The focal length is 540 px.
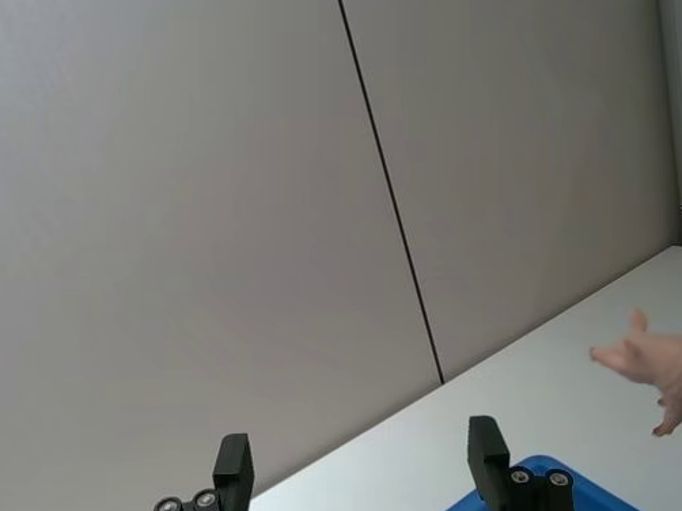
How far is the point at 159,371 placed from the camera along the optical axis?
0.47m

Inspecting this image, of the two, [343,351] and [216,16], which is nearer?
[216,16]

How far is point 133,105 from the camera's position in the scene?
1.422 ft

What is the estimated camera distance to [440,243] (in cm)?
59.0

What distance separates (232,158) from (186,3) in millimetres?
130

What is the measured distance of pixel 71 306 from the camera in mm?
432

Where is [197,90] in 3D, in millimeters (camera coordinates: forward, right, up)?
(454, -121, 140)

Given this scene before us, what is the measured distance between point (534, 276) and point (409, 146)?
0.24 metres

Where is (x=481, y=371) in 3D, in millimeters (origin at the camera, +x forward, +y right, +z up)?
(610, 161, -133)

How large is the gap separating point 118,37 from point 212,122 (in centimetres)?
9.6

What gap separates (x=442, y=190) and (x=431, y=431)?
0.825ft

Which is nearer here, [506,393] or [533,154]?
[506,393]

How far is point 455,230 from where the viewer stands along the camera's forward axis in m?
0.60

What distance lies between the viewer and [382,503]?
1.523ft

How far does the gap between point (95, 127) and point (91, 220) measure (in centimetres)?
7.4

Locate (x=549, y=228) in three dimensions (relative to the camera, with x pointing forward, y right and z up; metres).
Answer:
(0.660, 0.257, 0.033)

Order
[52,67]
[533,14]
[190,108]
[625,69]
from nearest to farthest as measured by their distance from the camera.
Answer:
[52,67] → [190,108] → [533,14] → [625,69]

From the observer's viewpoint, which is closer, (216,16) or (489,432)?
(489,432)

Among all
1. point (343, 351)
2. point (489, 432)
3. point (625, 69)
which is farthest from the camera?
point (625, 69)

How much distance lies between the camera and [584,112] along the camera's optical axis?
0.66m

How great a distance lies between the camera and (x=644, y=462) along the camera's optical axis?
422 millimetres

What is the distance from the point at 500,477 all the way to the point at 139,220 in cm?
37.2

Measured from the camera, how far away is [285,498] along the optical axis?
504 millimetres
